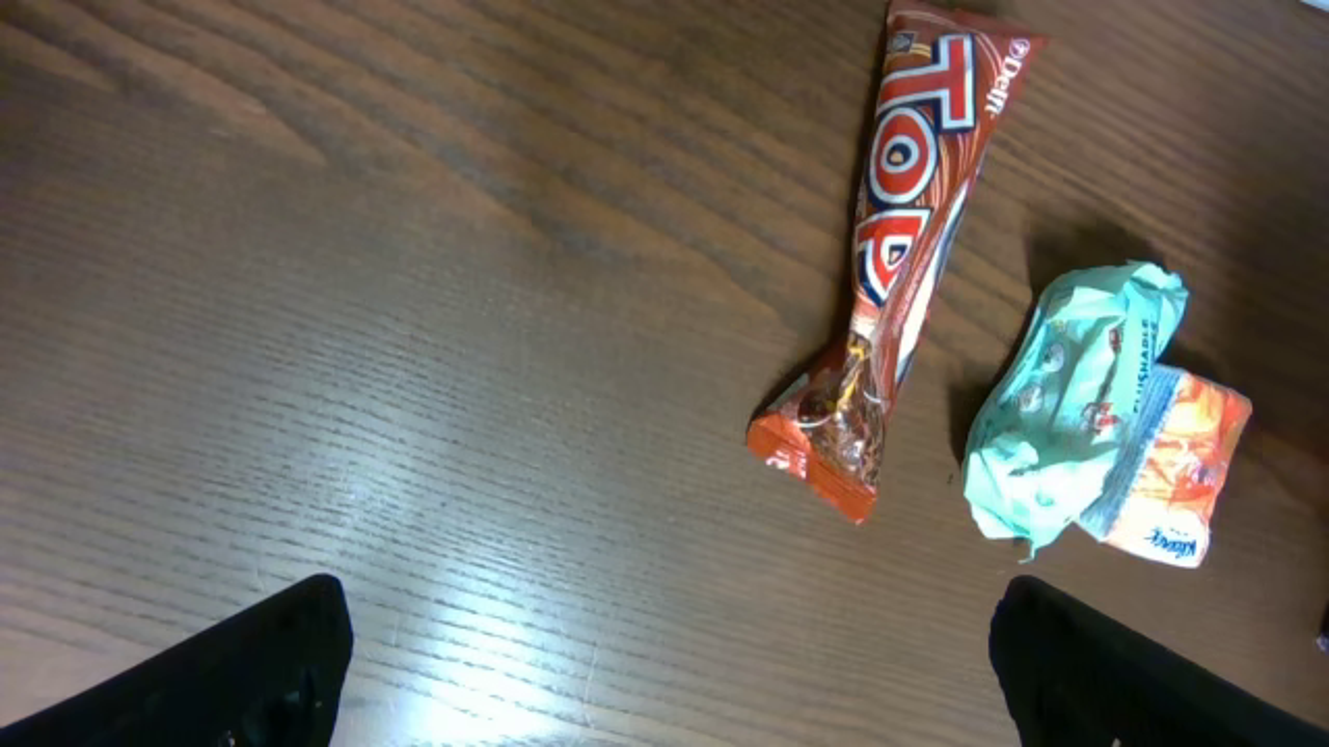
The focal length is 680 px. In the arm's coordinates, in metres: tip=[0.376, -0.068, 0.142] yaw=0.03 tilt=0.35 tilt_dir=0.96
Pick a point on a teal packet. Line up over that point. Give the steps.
Teal packet: at (1060, 411)
Where the gripper would land: (575, 395)
Gap right in the picture ≈ 0.170 m
Gap up in the picture ≈ -0.003 m
Picture right, in the arm's axes = (cos(yaw), sin(yaw)) = (cos(0.03), sin(0.03)) = (1.000, 0.030)
Picture up, in the arm's axes = (-sin(yaw), cos(yaw)) = (-0.030, 1.000)
Move = gap right × picture right + gap up × picture up = 0.170 × (1.000, 0.030) + (-0.003) × (-0.030, 1.000) = (0.170, 0.002) m
Goal = tip + move = (0.376, -0.068) + (0.170, 0.002) = (0.546, -0.066) m
Distance to move = √(0.170² + 0.002²) = 0.170 m
Lined up to begin with (within 0.02 m)? 0.170 ≥ 0.02, so no
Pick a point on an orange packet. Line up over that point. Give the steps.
Orange packet: at (958, 54)
Where the gripper would land: (575, 395)
Gap right in the picture ≈ 0.120 m
Gap up in the picture ≈ 0.114 m
Picture right, in the arm's axes = (cos(yaw), sin(yaw)) = (cos(0.03), sin(0.03)) = (1.000, 0.030)
Picture up, in the arm's axes = (-sin(yaw), cos(yaw)) = (-0.030, 1.000)
Move = gap right × picture right + gap up × picture up = 0.120 × (1.000, 0.030) + 0.114 × (-0.030, 1.000) = (0.117, 0.118) m
Goal = tip + move = (0.376, -0.068) + (0.117, 0.118) = (0.493, 0.050) m
Distance to move = √(0.117² + 0.118²) = 0.166 m
Lined up to begin with (within 0.02 m)? 0.166 ≥ 0.02, so no
